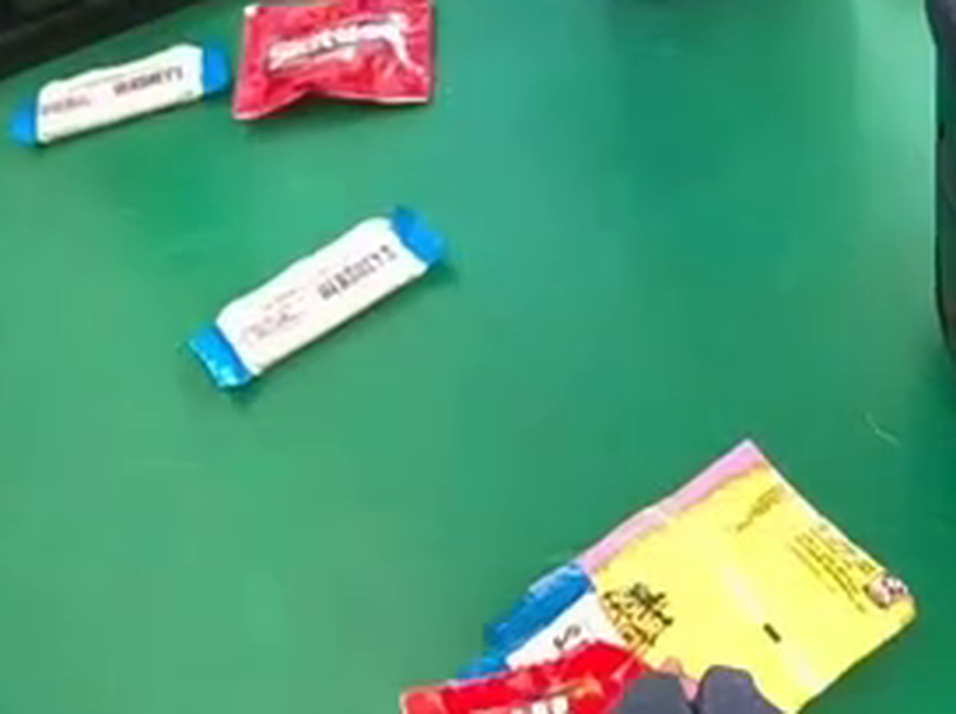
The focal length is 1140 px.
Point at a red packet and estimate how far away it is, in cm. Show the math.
Location: (344, 47)
Endpoints: (241, 62), (433, 44)
Apparent size = √((433 - 241)² + (62 - 44)²) = 193 px
True size ≈ 8.4 cm
Distance from the camera = focal length · true size / apparent size = 1140 · 8.4 / 193 = 49.6 cm
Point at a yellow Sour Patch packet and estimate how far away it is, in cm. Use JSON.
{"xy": [733, 582], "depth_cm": 32.3}
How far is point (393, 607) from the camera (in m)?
0.344
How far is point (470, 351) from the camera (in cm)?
39.2
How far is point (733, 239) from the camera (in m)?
0.403
